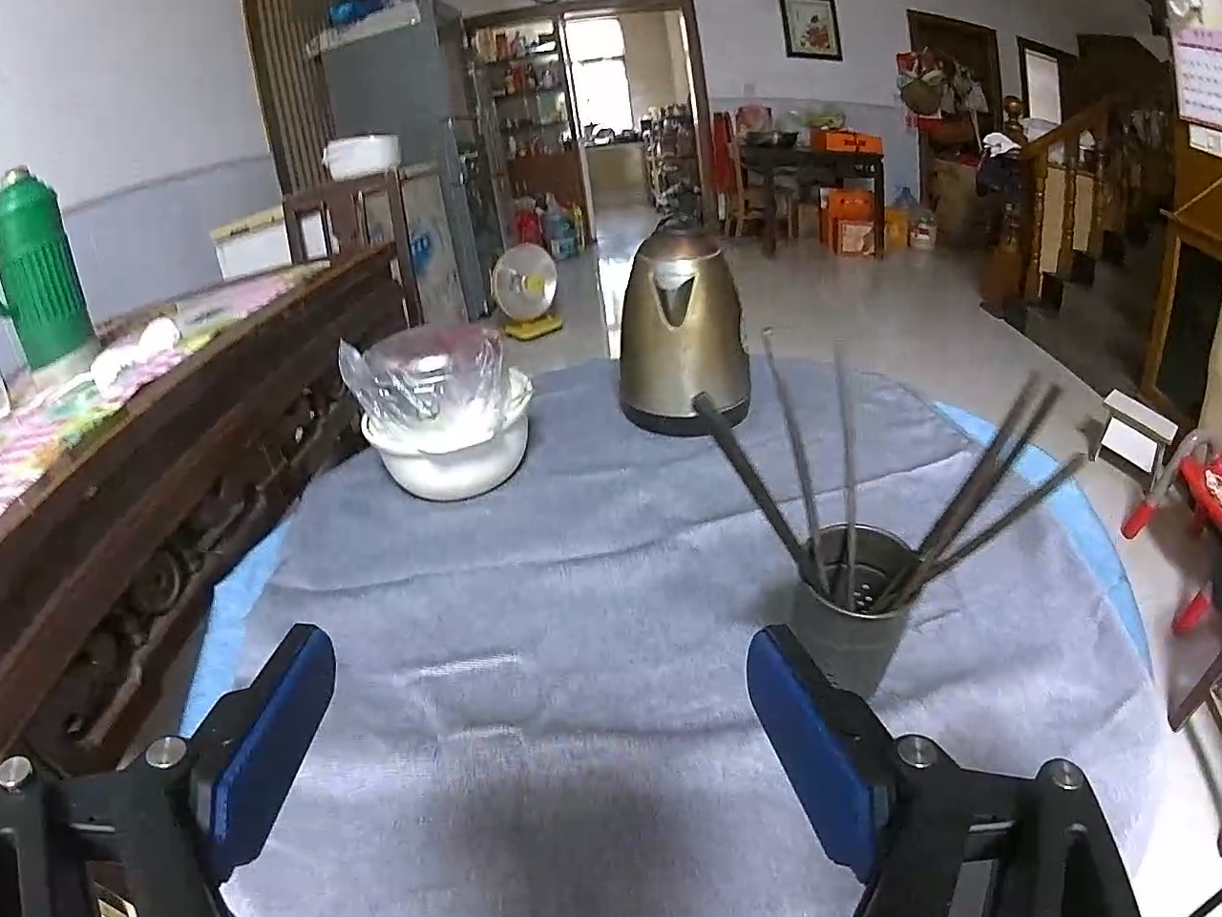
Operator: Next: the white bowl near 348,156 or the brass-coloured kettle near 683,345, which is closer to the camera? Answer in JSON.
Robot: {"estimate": "brass-coloured kettle"}
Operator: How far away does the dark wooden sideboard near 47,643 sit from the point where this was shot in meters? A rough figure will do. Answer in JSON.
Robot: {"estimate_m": 0.32}
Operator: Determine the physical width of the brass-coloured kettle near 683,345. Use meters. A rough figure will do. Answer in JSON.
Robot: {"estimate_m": 0.13}
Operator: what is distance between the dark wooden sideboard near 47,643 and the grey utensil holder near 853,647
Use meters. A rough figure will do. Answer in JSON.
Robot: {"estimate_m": 0.55}
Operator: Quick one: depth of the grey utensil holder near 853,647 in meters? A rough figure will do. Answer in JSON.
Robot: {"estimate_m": 0.29}
